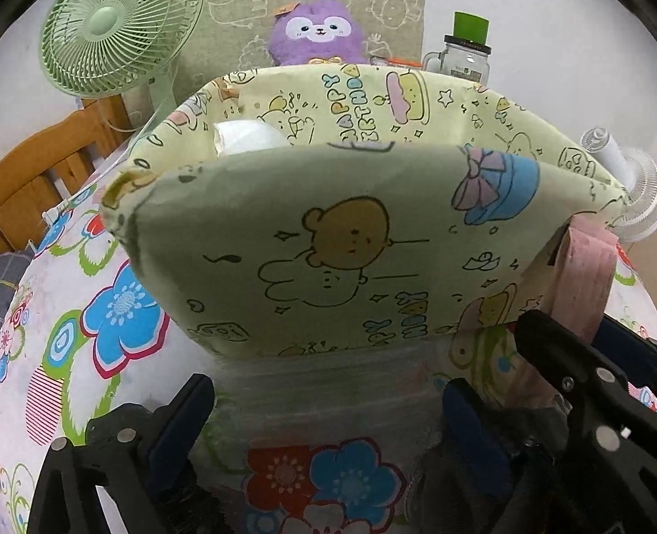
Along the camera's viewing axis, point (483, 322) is 12.1 cm out.
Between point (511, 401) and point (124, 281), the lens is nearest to point (511, 401).
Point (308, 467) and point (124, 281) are 16.9 cm apart.
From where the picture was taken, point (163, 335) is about 13.3 cm away.
